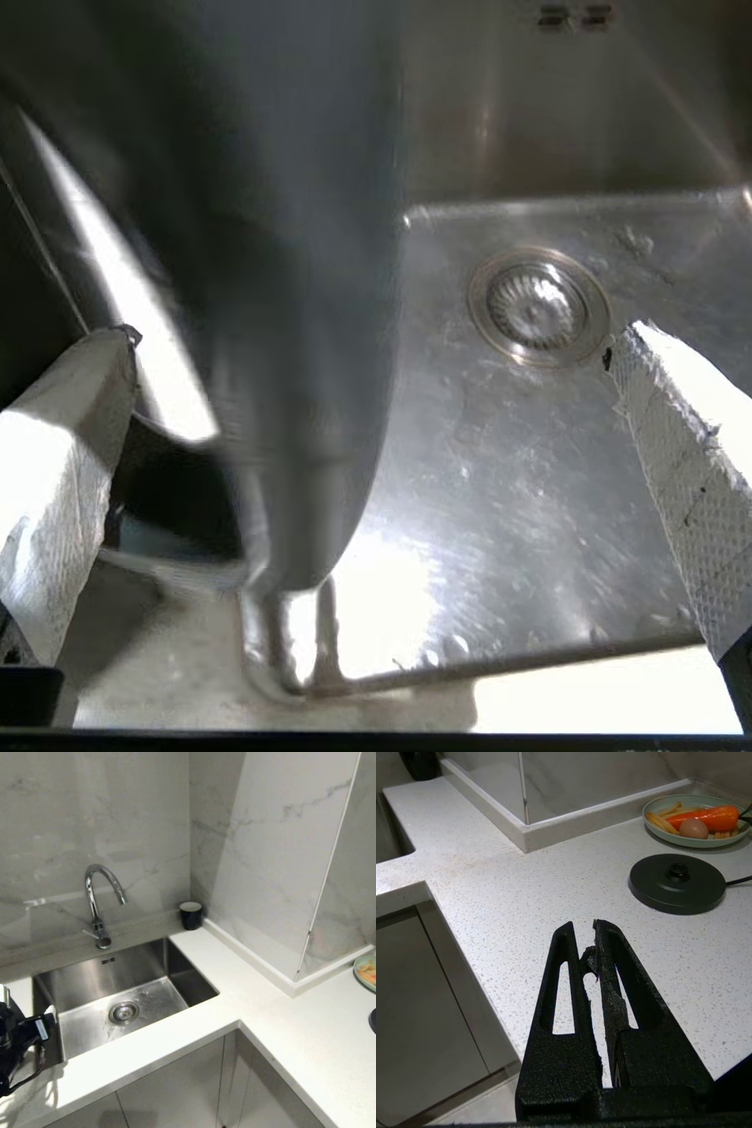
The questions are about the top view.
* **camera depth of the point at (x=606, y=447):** 52.7 cm
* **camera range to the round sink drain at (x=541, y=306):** 57.9 cm
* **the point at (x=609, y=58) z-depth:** 51.2 cm
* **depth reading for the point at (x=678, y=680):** 23.2 cm
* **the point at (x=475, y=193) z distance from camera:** 60.7 cm
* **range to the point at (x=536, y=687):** 22.8 cm
